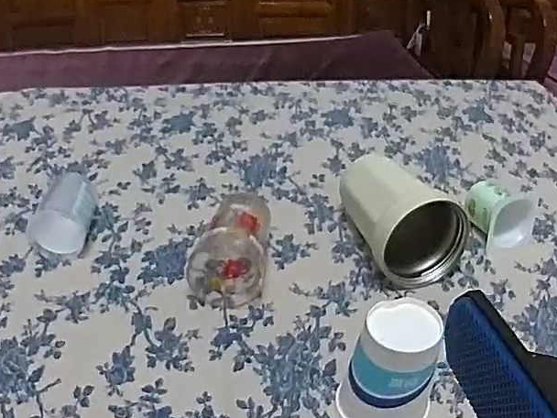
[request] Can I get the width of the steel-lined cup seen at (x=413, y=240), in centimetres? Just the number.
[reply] 8.0
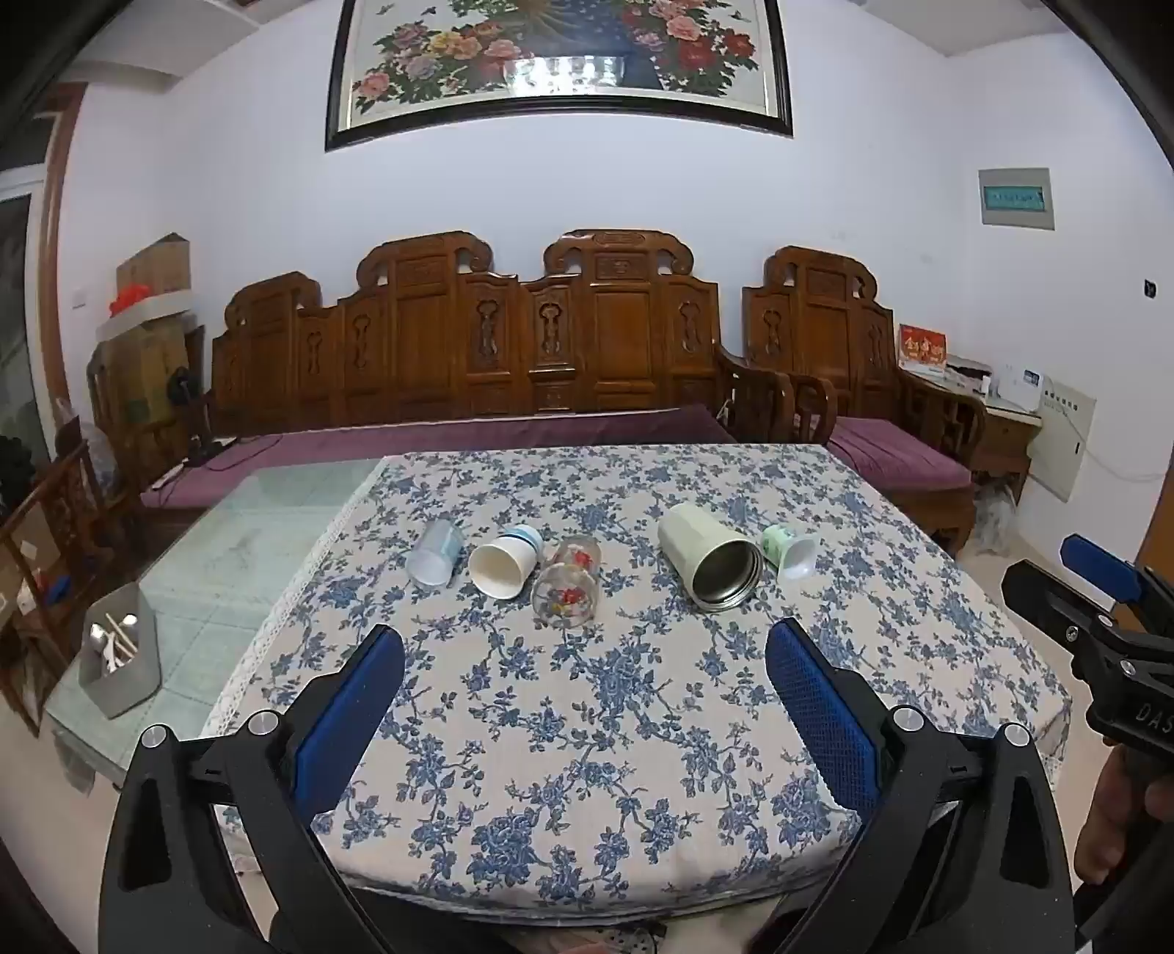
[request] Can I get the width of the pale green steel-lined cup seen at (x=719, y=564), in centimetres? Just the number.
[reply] 7.9
